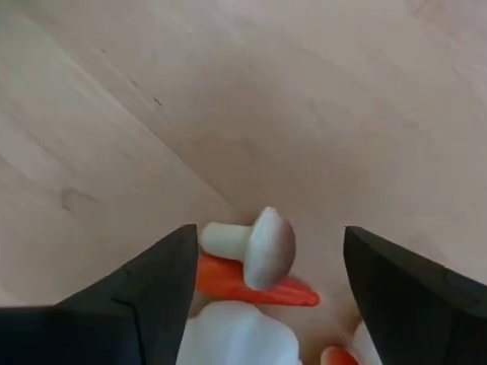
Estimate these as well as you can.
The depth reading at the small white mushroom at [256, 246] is 12 cm.
